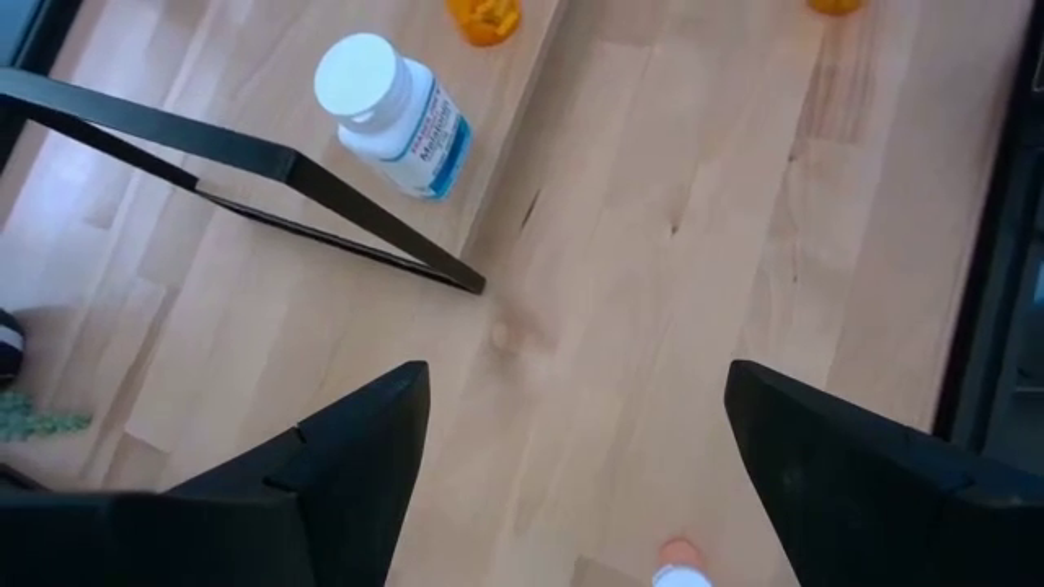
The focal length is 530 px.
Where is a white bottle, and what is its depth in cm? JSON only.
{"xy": [403, 129], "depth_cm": 24.1}
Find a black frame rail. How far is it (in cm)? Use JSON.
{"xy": [67, 106], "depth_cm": 18.7}
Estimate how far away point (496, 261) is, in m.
0.330
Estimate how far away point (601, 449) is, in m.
0.293
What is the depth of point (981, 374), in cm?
25.5
